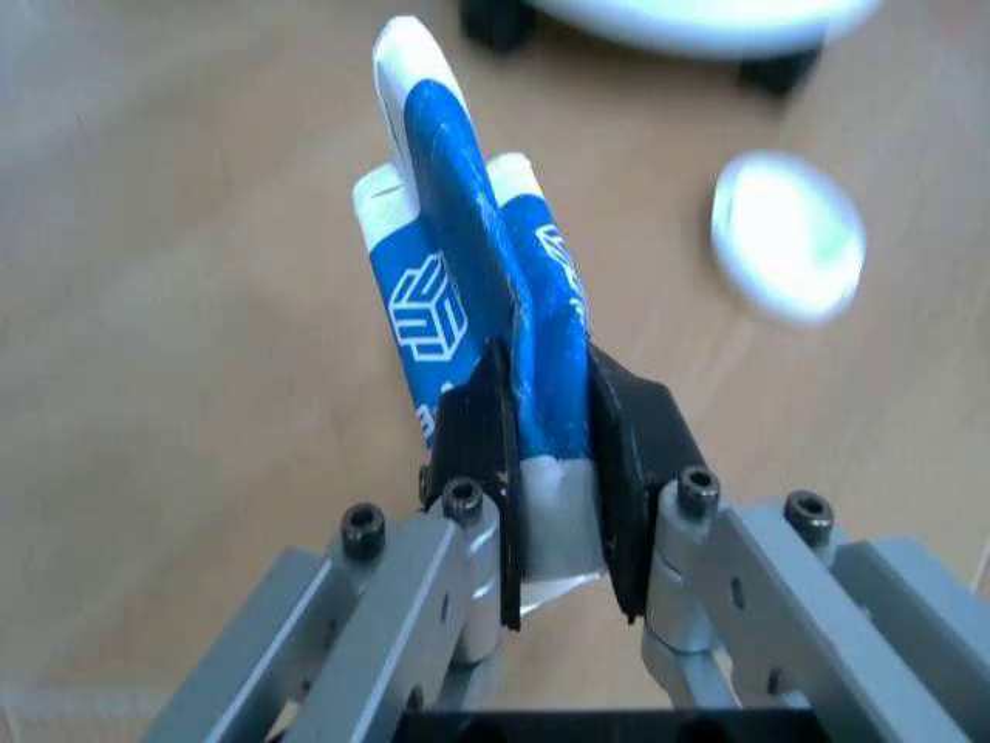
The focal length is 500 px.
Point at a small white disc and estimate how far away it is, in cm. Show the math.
Position in the image: (786, 232)
Edge pixels: (710, 224), (865, 250)
Apparent size = √((865 − 710)² + (250 − 224)²) = 157 px
Physical size ≈ 11.7 cm
Distance from the camera = focal length × physical size ÷ apparent size = 500 × 11.7 ÷ 157 = 37.3 cm
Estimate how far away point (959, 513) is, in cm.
28.0
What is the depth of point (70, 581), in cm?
24.9
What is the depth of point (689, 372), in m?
0.314
